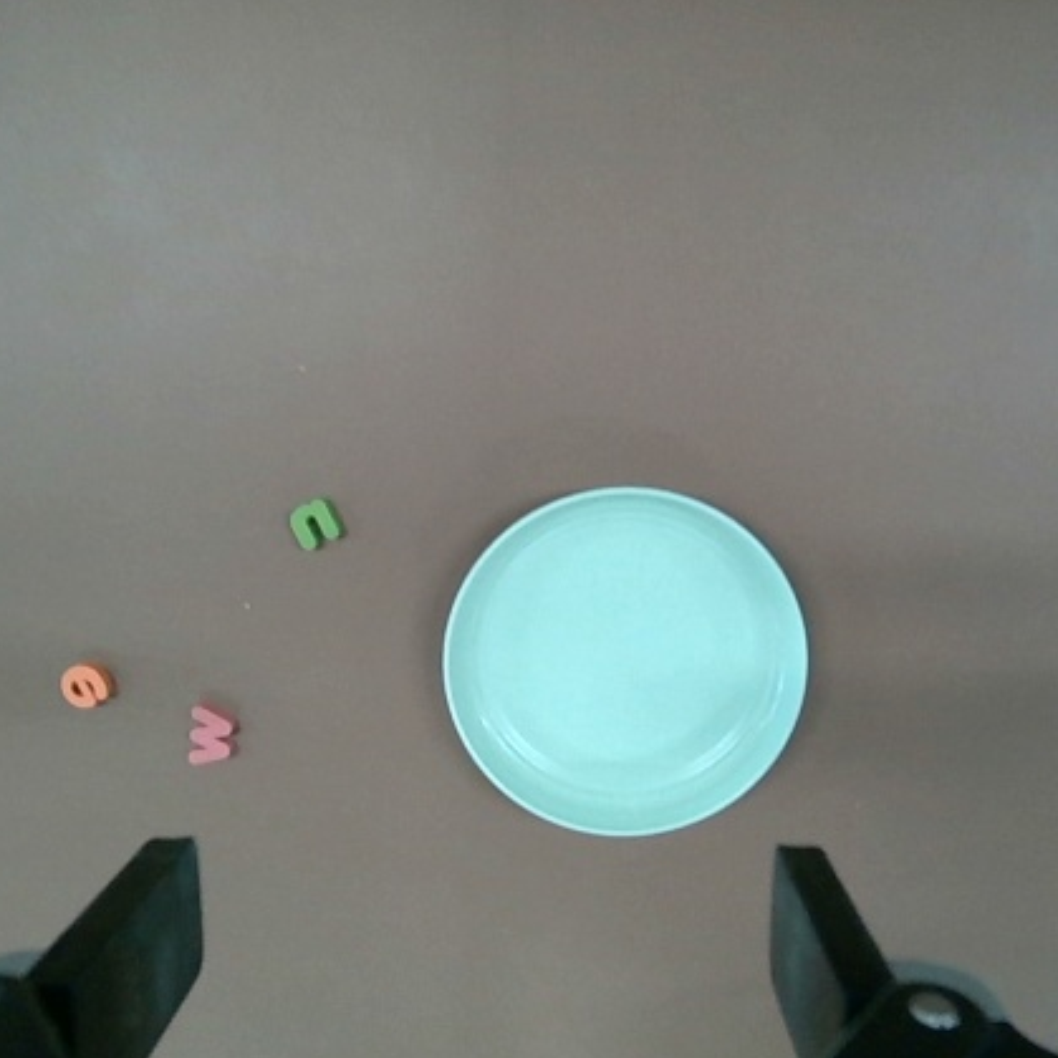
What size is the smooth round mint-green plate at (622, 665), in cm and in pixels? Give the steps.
Real span ≈ 19.9 cm
Opposite edges: (443, 661), (806, 661)
Apparent span = 806 − 443 = 363 px
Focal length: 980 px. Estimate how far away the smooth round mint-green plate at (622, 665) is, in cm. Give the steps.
Distance = focal length × real span ÷ apparent span = 980 × 19.9 ÷ 363 = 53.7 cm
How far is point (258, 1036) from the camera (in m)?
0.608
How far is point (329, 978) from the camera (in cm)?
59.9
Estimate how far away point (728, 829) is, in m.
0.574
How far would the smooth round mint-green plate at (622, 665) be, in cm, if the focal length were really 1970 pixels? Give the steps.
Distance = focal length × real span ÷ apparent span = 1970 × 19.9 ÷ 363 = 108.0 cm
